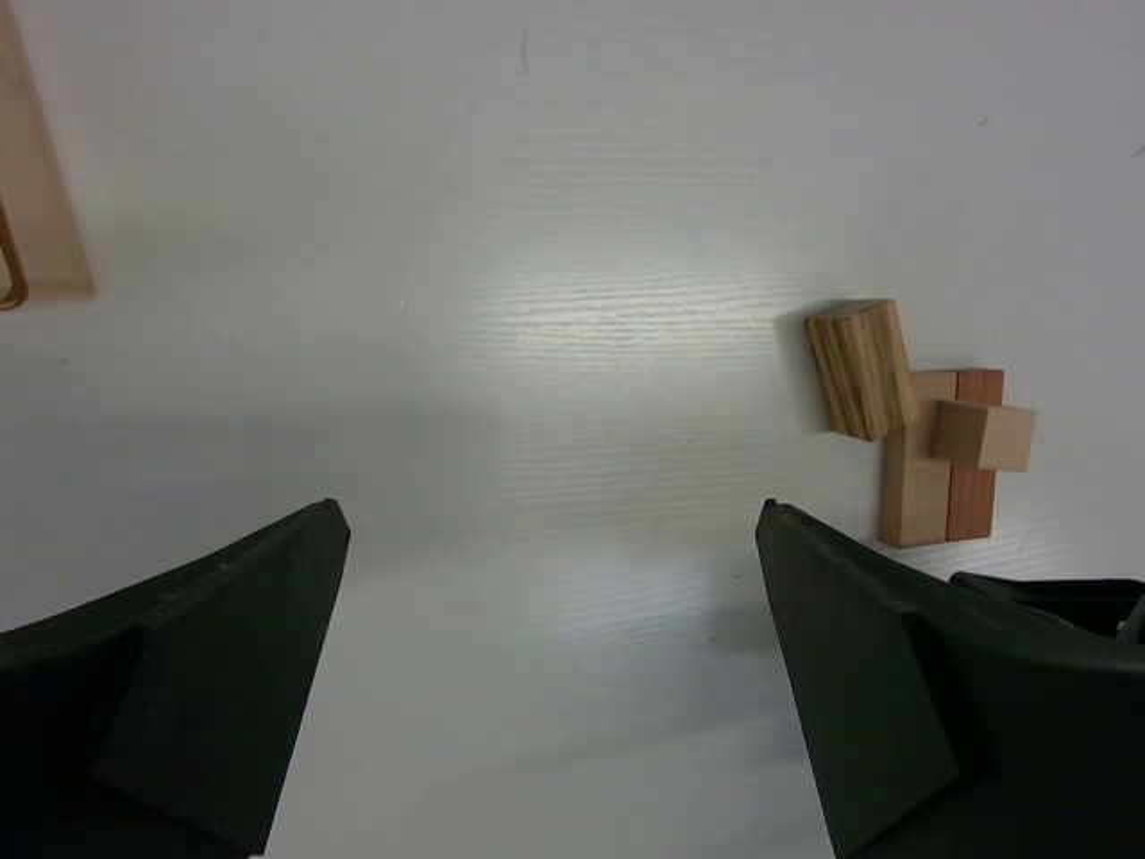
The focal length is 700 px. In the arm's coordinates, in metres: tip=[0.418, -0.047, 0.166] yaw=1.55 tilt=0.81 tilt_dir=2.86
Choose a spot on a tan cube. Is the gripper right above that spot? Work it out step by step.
Tan cube: pixel (979, 437)
Where the gripper would land: (463, 438)
Gap right in the picture ≈ 0.232 m
Gap up in the picture ≈ -0.003 m
Picture right, in the arm's axes = (cos(yaw), sin(yaw)) = (cos(1.55), sin(1.55)) = (0.021, 1.000)
Picture up, in the arm's axes = (-sin(yaw), cos(yaw)) = (-1.000, 0.021)
Move = gap right × picture right + gap up × picture up = 0.232 × (0.021, 1.000) + (-0.003) × (-1.000, 0.021) = (0.008, 0.232) m
Target = tip + move = (0.418, -0.047) + (0.008, 0.232) = (0.426, 0.185) m
Length of the move = √(0.008² + 0.232²) = 0.232 m
Lined up (within 0.02 m)? 0.232 ≥ 0.02, so no
